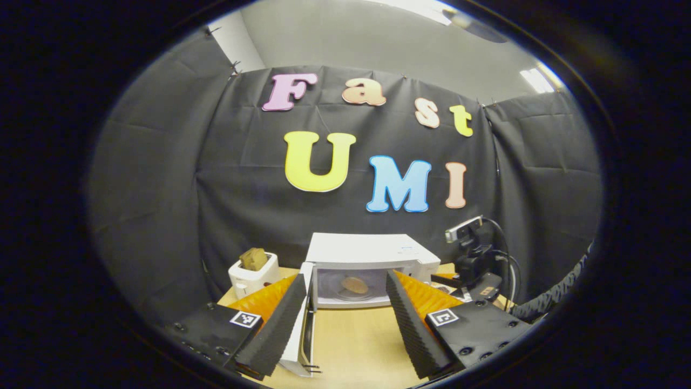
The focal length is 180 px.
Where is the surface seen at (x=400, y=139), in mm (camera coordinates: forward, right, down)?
(856, 295, -366)

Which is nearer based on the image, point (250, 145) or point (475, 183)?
point (250, 145)

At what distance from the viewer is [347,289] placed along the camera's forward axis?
0.573 m

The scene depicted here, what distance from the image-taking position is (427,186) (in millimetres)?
890

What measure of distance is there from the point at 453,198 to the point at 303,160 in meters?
0.890

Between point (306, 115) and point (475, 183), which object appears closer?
point (306, 115)

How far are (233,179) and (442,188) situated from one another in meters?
1.125

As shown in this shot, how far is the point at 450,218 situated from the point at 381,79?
3.527ft

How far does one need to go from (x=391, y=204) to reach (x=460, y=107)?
98.6 centimetres

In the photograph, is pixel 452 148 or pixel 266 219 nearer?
pixel 266 219

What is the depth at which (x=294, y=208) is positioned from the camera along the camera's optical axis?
2.508ft

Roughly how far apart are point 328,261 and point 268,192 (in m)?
0.475

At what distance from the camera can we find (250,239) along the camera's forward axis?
2.372ft

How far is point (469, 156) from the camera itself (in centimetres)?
92.6

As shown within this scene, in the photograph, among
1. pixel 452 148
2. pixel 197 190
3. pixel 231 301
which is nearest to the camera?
pixel 231 301

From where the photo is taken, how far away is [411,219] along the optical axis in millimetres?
885

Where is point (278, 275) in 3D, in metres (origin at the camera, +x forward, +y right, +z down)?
(0.623, -0.283, 0.366)

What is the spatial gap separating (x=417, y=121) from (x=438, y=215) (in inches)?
25.07

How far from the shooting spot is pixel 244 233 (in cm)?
71.6

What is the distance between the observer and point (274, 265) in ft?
1.884

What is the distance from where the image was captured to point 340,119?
2.639 feet

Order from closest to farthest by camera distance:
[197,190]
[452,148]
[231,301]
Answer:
[231,301]
[197,190]
[452,148]

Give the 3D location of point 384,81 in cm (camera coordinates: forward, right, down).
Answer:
(82.0, 24.0, -82.7)
